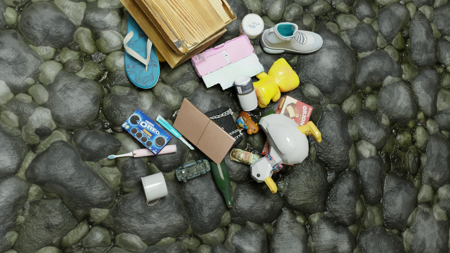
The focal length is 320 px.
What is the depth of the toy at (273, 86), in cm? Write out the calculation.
Opposite edges: (258, 105), (298, 77)
True size ≈ 18.2 cm
Size in pixels = √((298 − 258)² + (105 − 77)²) = 49 px
Depth = focal length × true size / size in pixels = 320 × 18.2 / 49 = 118.9 cm
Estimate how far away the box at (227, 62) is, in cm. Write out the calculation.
Opposite edges: (198, 75), (254, 49)
True size ≈ 22.1 cm
Size in pixels = √((254 − 198)² + (75 − 49)²) = 62 px
Depth = focal length × true size / size in pixels = 320 × 22.1 / 62 = 114.1 cm
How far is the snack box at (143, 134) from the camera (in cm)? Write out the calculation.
Opposite edges: (129, 117), (164, 146)
True size ≈ 15.2 cm
Size in pixels = √((164 − 129)² + (146 − 117)²) = 45 px
Depth = focal length × true size / size in pixels = 320 × 15.2 / 45 = 108.1 cm
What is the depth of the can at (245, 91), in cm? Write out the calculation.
Opposite edges: (241, 76), (251, 110)
True size ≈ 12.7 cm
Size in pixels = √((251 − 241)² + (110 − 76)²) = 35 px
Depth = focal length × true size / size in pixels = 320 × 12.7 / 35 = 116.1 cm
